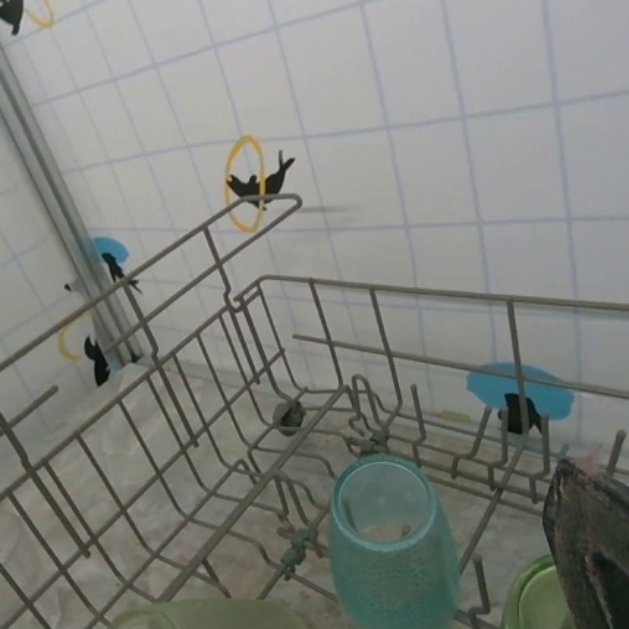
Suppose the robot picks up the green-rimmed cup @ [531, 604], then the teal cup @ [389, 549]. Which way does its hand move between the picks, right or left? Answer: left
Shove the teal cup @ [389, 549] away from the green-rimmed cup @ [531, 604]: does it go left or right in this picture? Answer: left
